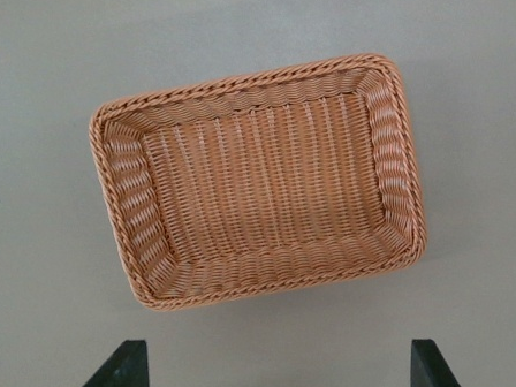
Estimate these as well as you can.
[request] How big is the brown basket located at <263, 182> along its longest side?
A: 19.2 centimetres B: 33.8 centimetres
[reply] B
[request] Find the depth of the brown basket located at <263, 182>.
A: 54.3 centimetres B: 97.7 centimetres
[reply] A
[request] How wide must the gripper open to fit around the brown basket located at <263, 182>?
A: 71.4 centimetres B: 23.9 centimetres C: 13.8 centimetres D: 41.3 centimetres
[reply] B
